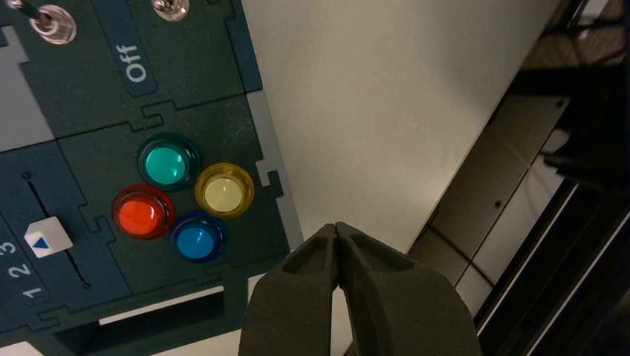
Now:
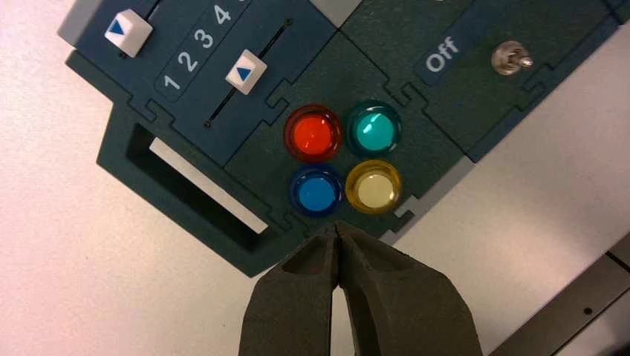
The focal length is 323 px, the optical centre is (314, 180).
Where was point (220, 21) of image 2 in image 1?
out of view
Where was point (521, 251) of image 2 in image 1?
hidden
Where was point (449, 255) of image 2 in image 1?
hidden
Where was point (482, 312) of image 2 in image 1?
hidden
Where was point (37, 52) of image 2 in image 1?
out of view
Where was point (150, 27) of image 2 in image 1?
out of view
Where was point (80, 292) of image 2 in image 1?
out of view
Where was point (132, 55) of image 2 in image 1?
out of view
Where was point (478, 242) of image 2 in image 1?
hidden
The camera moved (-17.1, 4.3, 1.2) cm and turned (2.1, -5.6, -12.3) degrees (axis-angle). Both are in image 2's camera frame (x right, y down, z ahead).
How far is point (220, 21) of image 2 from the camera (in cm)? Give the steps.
In image 1: out of view, so can't triangulate
Estimated depth: about 16.5 cm
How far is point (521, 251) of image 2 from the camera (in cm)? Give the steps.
In image 1: hidden, so can't triangulate
Estimated depth: about 29.8 cm
